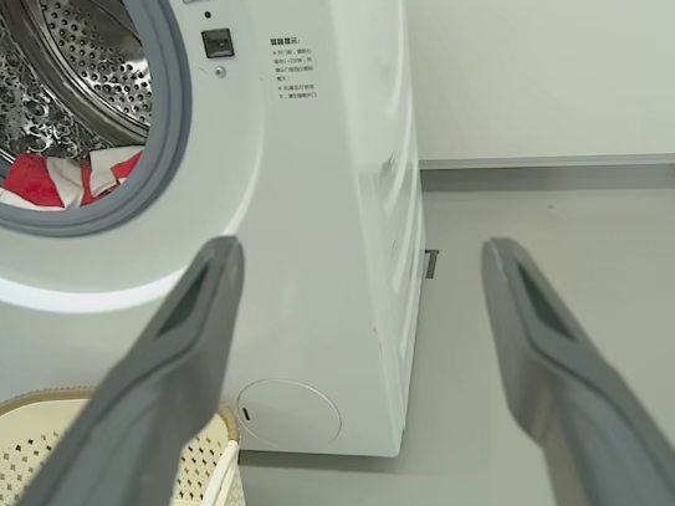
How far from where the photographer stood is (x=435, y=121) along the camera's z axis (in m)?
1.110

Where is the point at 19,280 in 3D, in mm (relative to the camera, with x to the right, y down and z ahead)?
(-327, 27, 630)

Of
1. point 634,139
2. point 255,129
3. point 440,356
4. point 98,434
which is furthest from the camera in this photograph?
point 634,139

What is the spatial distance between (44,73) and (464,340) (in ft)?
2.010

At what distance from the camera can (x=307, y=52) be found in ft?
1.438

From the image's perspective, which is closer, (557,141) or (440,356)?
(440,356)

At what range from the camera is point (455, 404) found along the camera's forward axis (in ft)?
2.499

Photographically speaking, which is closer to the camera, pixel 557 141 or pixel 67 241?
pixel 67 241

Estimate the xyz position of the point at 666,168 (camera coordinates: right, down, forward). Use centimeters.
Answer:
(65.6, -17.1, 121.7)

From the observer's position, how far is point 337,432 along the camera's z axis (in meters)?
0.663

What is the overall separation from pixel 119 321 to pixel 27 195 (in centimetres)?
15.1

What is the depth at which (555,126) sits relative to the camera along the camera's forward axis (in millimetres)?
1079

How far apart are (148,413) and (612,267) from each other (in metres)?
0.996

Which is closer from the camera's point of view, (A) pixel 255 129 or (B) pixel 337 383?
(A) pixel 255 129

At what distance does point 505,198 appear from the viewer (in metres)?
1.194

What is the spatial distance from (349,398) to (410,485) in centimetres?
13.1

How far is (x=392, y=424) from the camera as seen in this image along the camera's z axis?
0.645 meters

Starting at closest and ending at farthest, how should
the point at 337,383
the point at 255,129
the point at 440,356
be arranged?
the point at 255,129
the point at 337,383
the point at 440,356

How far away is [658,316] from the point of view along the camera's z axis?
0.854m

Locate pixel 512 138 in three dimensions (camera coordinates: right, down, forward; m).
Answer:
(0.316, -0.209, 1.106)

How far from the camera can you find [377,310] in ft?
1.856

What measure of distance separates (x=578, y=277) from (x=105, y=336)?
693 mm

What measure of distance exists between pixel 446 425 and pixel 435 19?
0.650 meters
